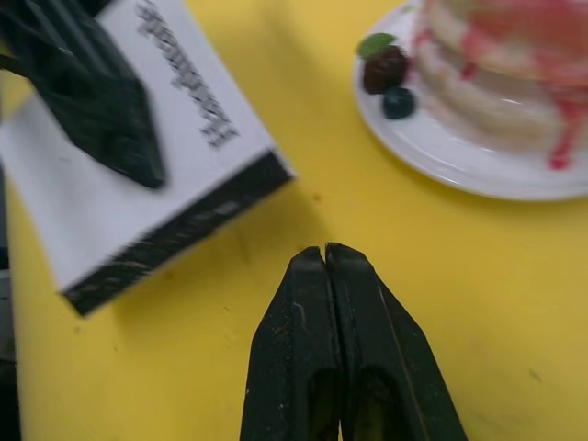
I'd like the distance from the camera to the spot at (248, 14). About 20.0 cm.
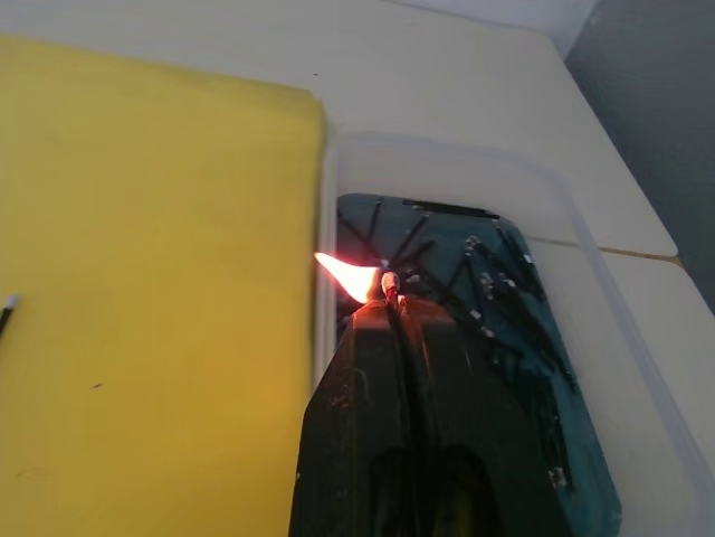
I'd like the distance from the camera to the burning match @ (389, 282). About 10.9 cm.
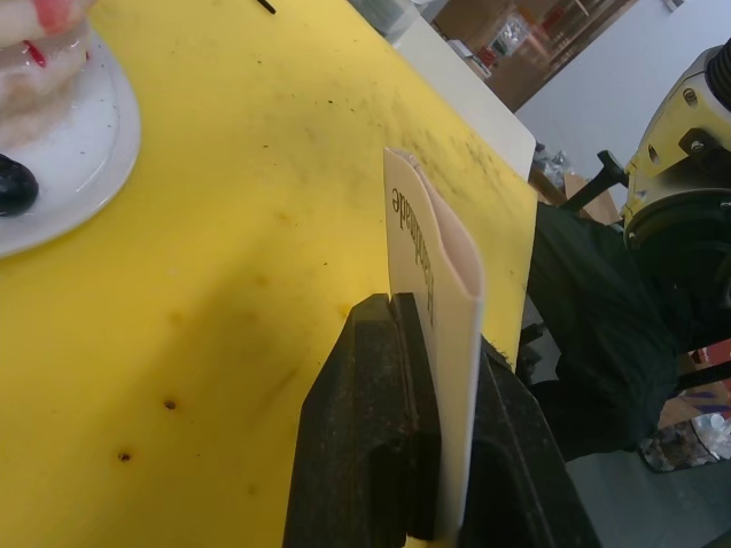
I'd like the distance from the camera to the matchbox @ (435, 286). About 6.6 cm.
